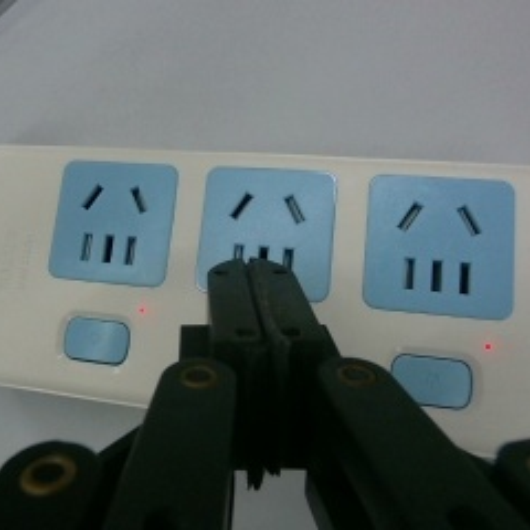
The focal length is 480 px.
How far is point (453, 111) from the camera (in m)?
0.150
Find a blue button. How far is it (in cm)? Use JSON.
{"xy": [96, 336], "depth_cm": 12.7}
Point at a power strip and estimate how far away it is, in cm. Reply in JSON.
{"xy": [427, 248], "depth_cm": 11.5}
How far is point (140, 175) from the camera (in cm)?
13.2
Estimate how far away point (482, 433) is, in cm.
10.8
